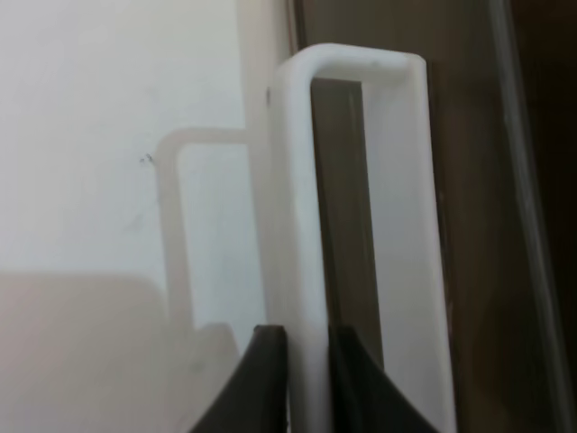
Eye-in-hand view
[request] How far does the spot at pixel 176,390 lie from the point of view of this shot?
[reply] 151 mm
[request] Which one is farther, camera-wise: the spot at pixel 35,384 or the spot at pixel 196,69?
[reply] the spot at pixel 196,69
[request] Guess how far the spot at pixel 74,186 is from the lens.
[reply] 146 mm
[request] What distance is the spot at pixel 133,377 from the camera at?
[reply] 147 mm
